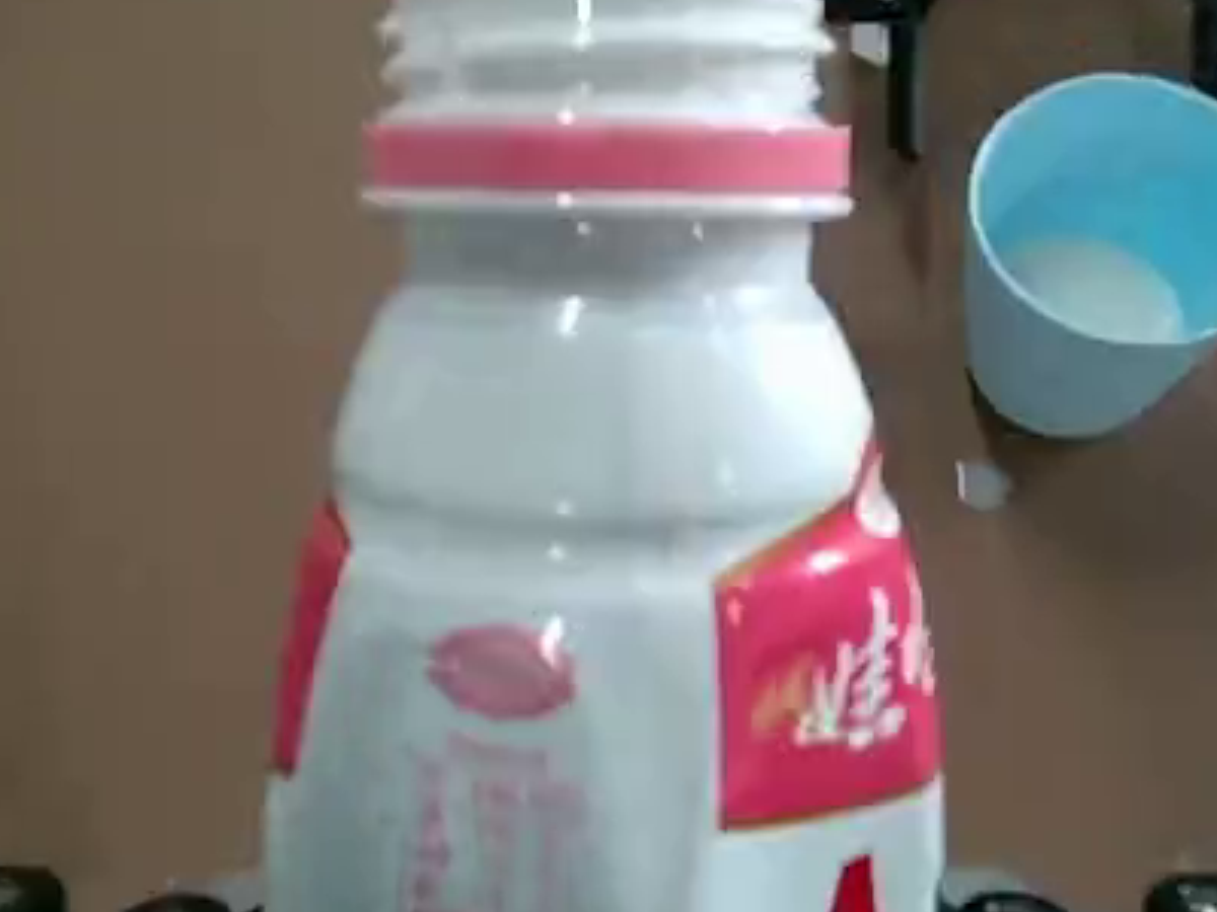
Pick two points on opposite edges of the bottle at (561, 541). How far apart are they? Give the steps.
Actual size ≈ 4.6 cm
Edges: (311, 541), (905, 541)
Size in the image = 905 − 311 = 594 px
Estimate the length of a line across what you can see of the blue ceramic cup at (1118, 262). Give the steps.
Actual size ≈ 7.6 cm
Edges: (999, 126), (1201, 356)
Size in the image = √((1201 − 999)² + (356 − 126)²) = 306 px
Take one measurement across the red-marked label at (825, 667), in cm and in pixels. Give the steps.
Actual size ≈ 2.3 cm
Edges: (821, 516), (830, 814)
Size in the image = √((830 − 821)² + (814 − 516)²) = 298 px
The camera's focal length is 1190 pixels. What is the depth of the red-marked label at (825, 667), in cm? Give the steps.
Depth = focal length × actual size ÷ size in the image = 1190 × 2.3 ÷ 298 = 9.2 cm
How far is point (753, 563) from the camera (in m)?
0.085
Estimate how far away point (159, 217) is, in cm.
39.4
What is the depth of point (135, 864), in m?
0.310
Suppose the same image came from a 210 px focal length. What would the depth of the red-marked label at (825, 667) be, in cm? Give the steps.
Depth = focal length × actual size ÷ size in the image = 210 × 2.3 ÷ 298 = 1.6 cm
